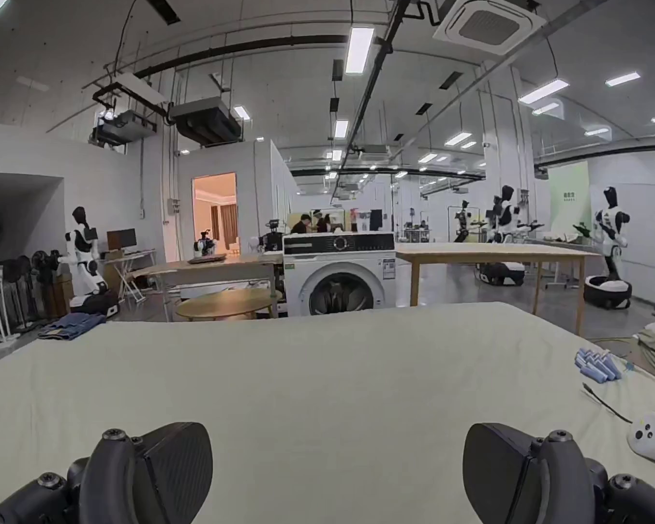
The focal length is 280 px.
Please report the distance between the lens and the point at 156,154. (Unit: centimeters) 517.7 cm
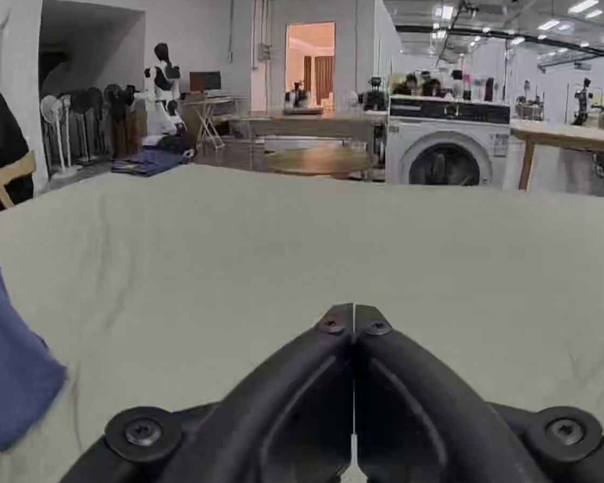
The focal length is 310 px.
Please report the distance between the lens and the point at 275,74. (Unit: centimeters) 606.1 cm
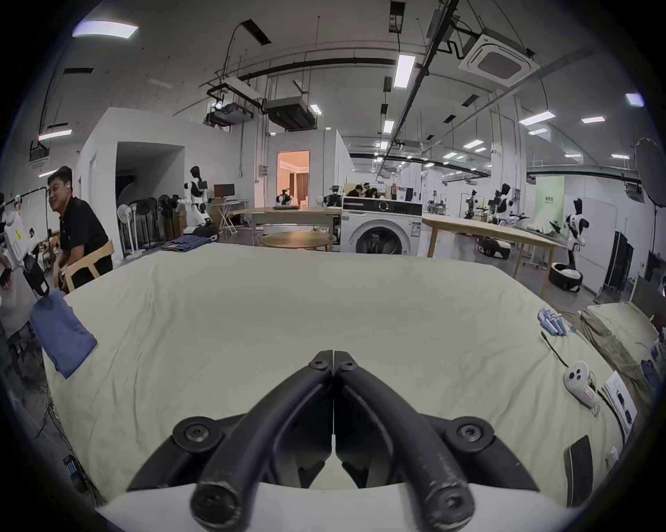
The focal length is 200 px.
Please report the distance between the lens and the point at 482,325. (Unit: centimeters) 40.6 cm
